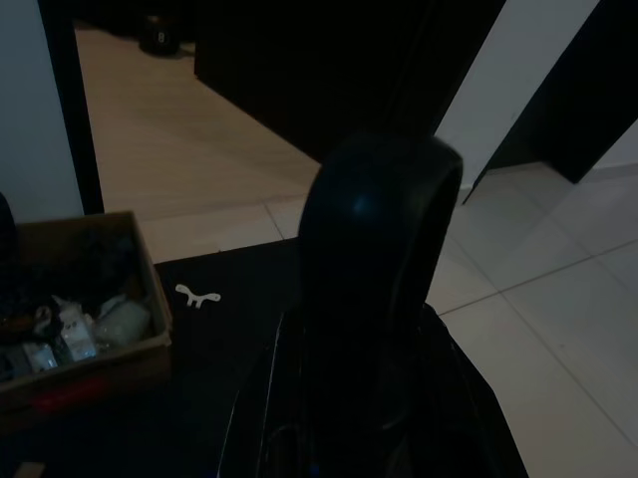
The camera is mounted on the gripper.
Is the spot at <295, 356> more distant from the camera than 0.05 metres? Yes
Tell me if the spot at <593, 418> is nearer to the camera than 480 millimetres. No
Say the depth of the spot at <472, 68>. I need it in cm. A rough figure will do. 104 centimetres
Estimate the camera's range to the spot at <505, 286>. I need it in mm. 1220 millimetres
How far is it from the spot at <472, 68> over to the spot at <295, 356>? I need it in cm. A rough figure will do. 113 centimetres
